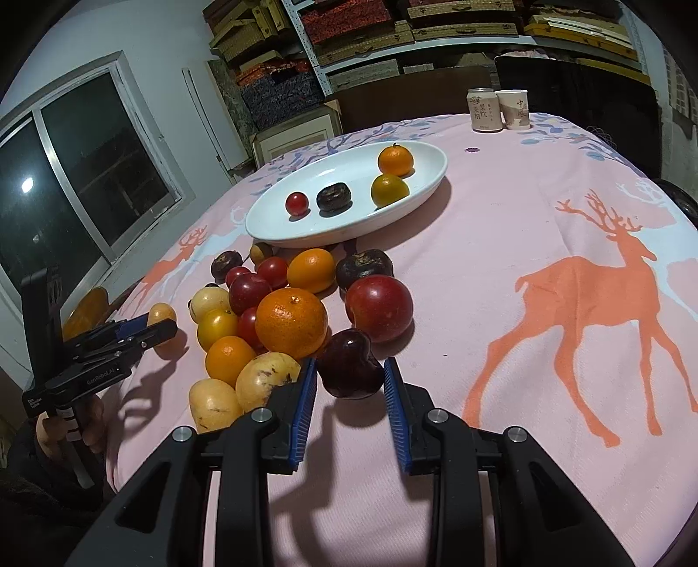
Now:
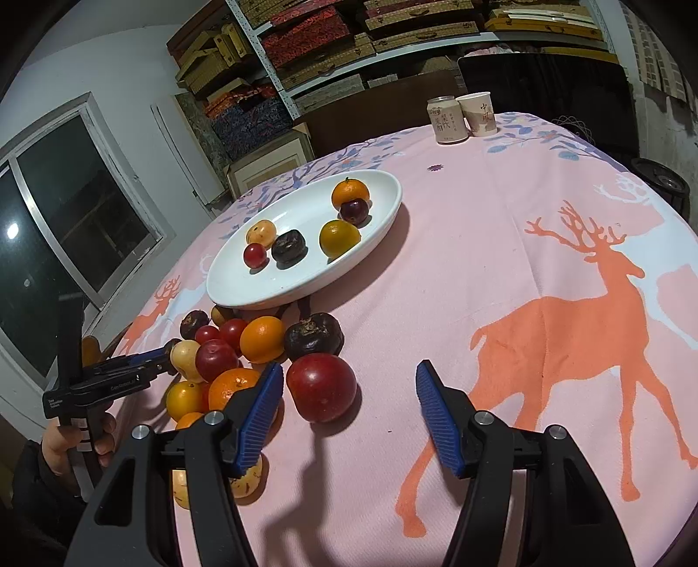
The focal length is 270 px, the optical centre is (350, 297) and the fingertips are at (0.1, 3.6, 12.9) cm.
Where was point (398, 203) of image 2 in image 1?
[444, 170]
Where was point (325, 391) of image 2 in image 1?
[391, 305]
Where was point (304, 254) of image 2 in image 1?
[349, 205]
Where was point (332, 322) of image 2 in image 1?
[385, 257]
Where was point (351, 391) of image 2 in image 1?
[410, 313]
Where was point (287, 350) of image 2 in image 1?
[340, 279]
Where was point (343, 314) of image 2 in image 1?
[392, 255]
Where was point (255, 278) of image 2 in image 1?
[296, 224]
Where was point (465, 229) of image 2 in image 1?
[503, 200]
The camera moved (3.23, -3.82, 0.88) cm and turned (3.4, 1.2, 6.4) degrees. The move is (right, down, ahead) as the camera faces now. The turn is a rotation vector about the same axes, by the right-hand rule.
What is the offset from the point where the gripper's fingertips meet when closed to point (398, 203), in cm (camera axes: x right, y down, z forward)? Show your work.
Same point in image 1: (444, 170)
Lens distortion: too large to triangulate
Estimated depth ~ 23.6 cm
Right of the camera ~ 4.4 cm
Down from the camera ~ -8.7 cm
Offset = (right, down, depth) - fingertips = (4.4, -8.7, 23.6) - (0.1, 3.6, 12.9) = (4.3, -12.3, 10.7) cm
Between the fingers? no
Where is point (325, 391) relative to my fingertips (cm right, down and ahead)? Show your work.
Same point in image 1: (391, 305)
Lens distortion: small
Corrected for the turn = (391, 305) rotated by (-3.4, -1.2, -6.4) degrees = (387, 317)
Parallax in y = 317 - 391 = -74 px
Pixels from centre = 317 - 297 = 20 px
Depth = (focal length * move down - pixels from centre * move ahead) / parallax = (270 * (-3.82) - 20 * 0.88) / (-74) = (-1031.4 - 17.6) / (-74) = -1049 / (-74) = 14.2 cm
Right of the camera ~ -1.4 cm
Down from the camera ~ 5.2 cm
Offset = (right, down, depth) - fingertips = (-1.4, 5.2, 14.2) - (0.1, 3.6, 12.9) = (-1.5, 1.6, 1.3) cm
Between the fingers? no
